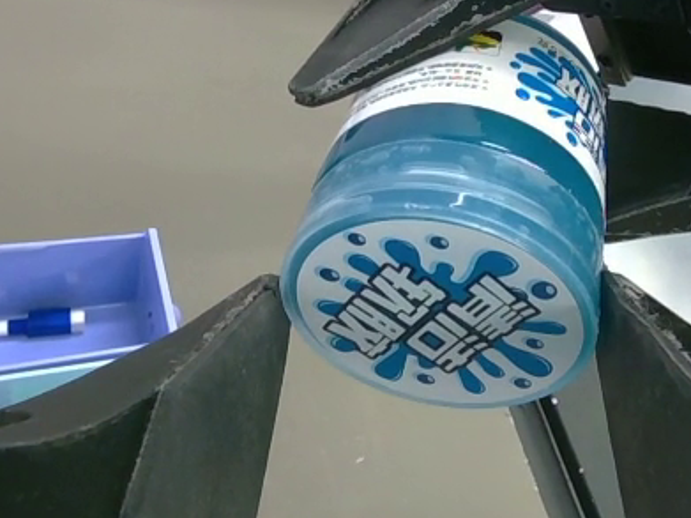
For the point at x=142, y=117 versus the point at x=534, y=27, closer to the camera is the point at x=534, y=27.
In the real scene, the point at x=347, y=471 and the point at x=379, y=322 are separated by thirty-four centimetres, point to point.
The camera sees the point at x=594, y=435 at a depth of fifty-two centimetres.
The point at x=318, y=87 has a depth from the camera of fifteen centimetres.
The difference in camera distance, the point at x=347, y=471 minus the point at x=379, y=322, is thirty-one centimetres.
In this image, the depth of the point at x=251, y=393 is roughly twelve centimetres.
